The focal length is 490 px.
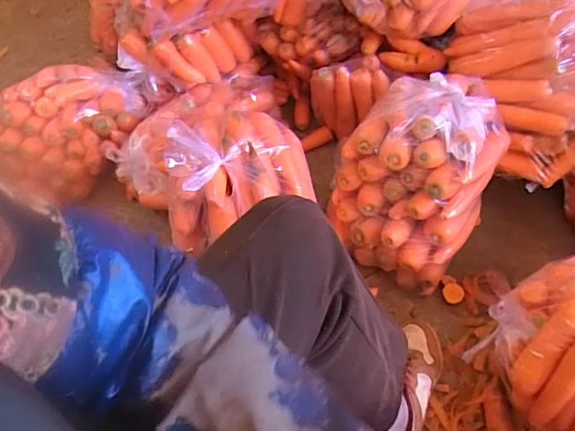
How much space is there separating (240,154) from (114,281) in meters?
0.478

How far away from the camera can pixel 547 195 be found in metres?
0.944

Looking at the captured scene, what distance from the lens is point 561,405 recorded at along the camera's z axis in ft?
2.110

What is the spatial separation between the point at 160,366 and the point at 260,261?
0.571 ft

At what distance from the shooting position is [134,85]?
1177 mm

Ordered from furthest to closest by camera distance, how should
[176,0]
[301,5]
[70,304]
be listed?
1. [301,5]
2. [176,0]
3. [70,304]

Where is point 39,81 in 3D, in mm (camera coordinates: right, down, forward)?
(-580, -313, 1138)

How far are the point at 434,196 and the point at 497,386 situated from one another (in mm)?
326

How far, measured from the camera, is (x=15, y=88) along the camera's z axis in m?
1.133

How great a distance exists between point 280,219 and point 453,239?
44.8 centimetres

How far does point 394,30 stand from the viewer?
93.3 centimetres

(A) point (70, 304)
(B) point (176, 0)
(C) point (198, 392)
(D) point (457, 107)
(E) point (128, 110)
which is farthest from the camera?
(E) point (128, 110)

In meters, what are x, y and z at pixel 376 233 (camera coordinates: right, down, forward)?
(0.160, 0.032, 0.872)

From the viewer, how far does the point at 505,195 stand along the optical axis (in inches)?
38.80

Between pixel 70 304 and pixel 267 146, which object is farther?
pixel 267 146

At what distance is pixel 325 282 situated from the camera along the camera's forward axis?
47.2 cm

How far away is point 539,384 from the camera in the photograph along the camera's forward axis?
0.657 m

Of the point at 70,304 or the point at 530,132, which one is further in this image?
the point at 530,132

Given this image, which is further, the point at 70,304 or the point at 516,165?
the point at 516,165

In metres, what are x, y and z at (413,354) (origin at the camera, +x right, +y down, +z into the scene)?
(0.198, 0.220, 0.768)

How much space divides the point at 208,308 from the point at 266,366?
0.054 meters

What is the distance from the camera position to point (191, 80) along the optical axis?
1119 millimetres

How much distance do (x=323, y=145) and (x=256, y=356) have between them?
3.060ft
